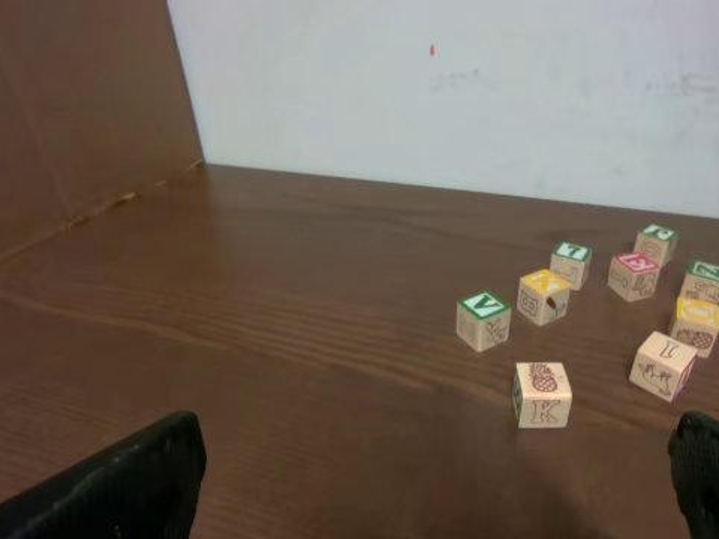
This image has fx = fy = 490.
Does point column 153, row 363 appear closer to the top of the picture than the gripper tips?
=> Yes.
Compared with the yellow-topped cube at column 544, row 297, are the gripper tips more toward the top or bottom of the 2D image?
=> The gripper tips are nearer the bottom of the 2D image than the yellow-topped cube at column 544, row 297.
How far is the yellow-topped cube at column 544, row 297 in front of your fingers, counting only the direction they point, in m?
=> Looks like 0.259 m.
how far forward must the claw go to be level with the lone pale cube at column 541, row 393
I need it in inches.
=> 6.2 in ahead.
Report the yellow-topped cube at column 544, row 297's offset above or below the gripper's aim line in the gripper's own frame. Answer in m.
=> Shift 0.113 m down.
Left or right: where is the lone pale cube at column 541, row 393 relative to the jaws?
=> Right, judging by the image.
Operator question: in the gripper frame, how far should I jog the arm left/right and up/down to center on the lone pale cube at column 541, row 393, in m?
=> You'd move 0.065 m right and 0.121 m down.
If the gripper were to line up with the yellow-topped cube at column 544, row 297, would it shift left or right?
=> I'm going with right.
